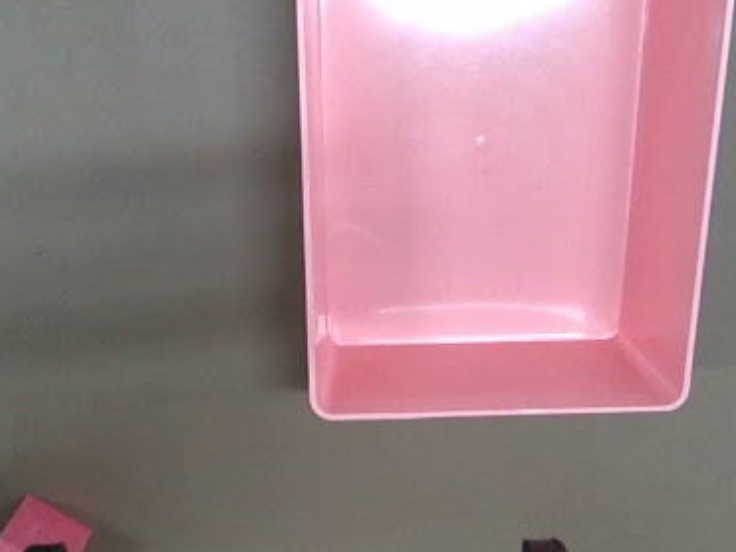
Q: How far is the surface at (165, 292) from where the picture was taken?
A: 0.565 m
Q: Estimate the camera's range to the surface at (578, 421).
A: 0.610 m
Q: Does the surface at (314, 453) or the surface at (685, 92) sit farther from the camera?
A: The surface at (314, 453)
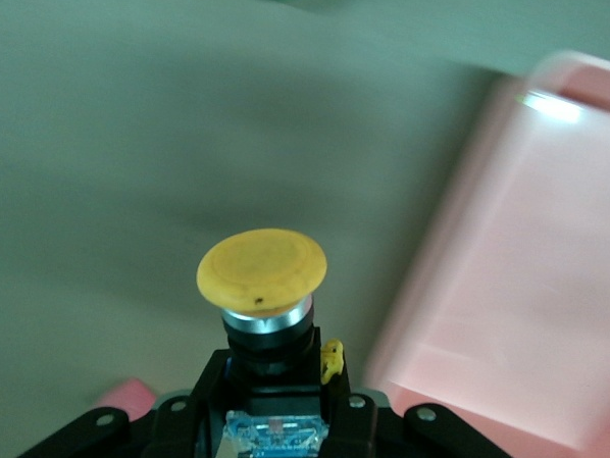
Q: How far is the surface at (238, 413) from where the picture was taken?
A: 0.138 m
Q: Estimate the camera's range to the surface at (397, 44).
A: 0.291 m
Q: Does the surface at (2, 319) or the surface at (328, 92) sit farther from the camera?
A: The surface at (2, 319)
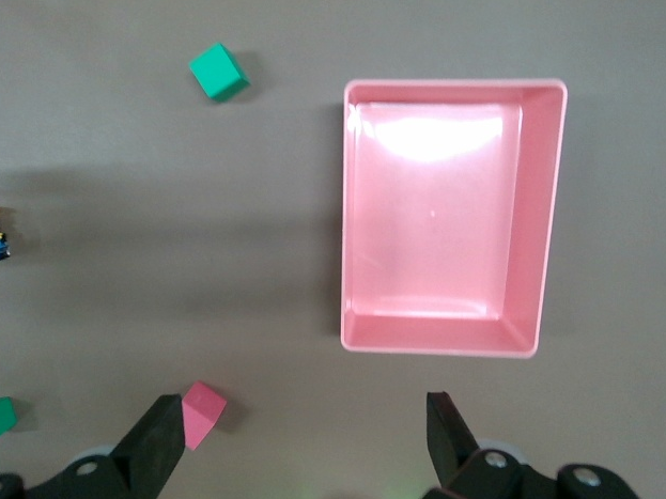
Q: How far is the surface at (328, 262) from where the picture was taken?
A: 0.605 m
Q: Estimate the camera's range to the surface at (439, 262).
A: 0.592 m
